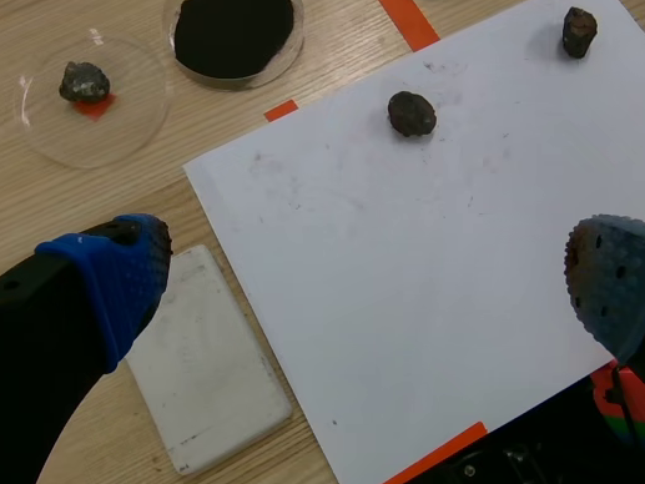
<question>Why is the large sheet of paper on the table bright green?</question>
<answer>The large sheet of paper is white, not bright green.</answer>
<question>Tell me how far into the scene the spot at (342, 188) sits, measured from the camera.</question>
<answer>The depth is 11.1 inches.</answer>
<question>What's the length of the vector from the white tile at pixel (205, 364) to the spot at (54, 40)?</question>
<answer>I get 9.2 inches.</answer>
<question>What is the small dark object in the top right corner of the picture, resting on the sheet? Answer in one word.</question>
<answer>Rock</answer>
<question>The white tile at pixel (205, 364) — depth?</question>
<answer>Roughly 9.7 inches.</answer>
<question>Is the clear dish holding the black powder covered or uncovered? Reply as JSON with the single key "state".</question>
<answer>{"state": "uncovered"}</answer>
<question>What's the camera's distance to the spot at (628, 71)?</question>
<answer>Roughly 11.8 inches.</answer>
